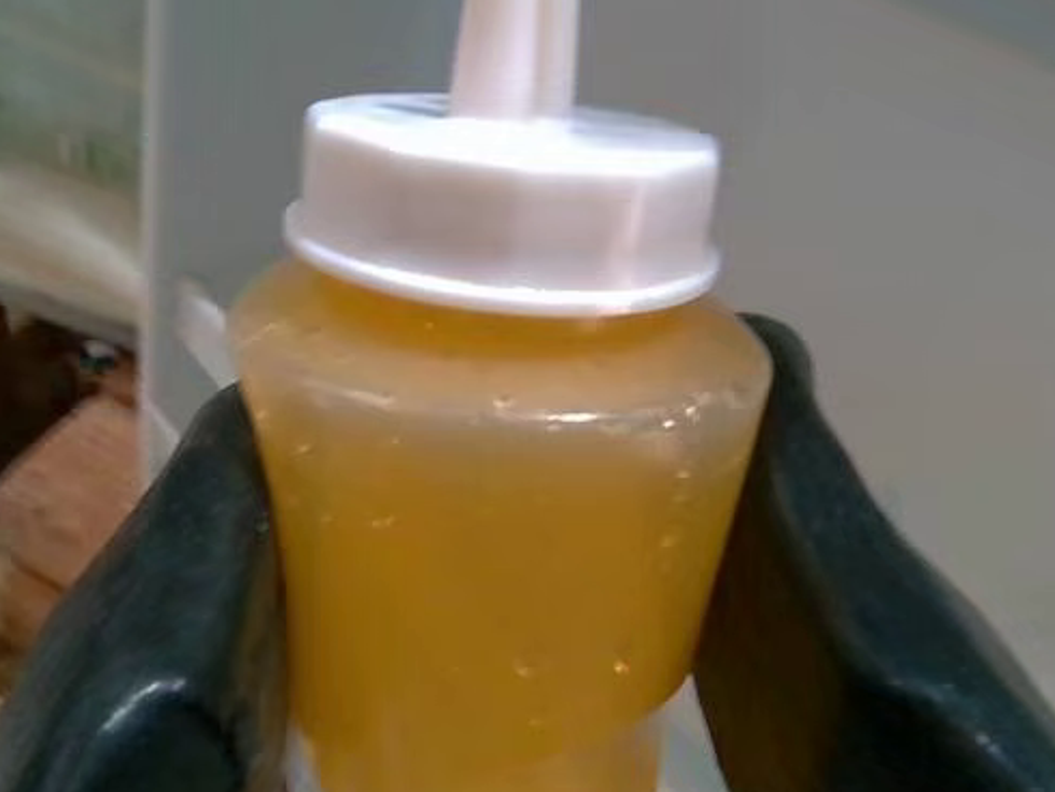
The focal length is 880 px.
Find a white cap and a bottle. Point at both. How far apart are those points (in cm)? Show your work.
White cap: pixel (502, 201), depth ≈ 5.9 cm
Bottle: pixel (502, 390), depth ≈ 5.9 cm
Gap across the image ≈ 1.3 cm
Depth gap = 5.9 - 5.9 = 0.0 cm
Distance = √(gap across the image² + depth gap²) = √(1.3² + 0.0²) = 1.3 cm
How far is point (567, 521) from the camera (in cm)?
6.1
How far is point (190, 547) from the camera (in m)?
0.060
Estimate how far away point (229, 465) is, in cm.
6.8
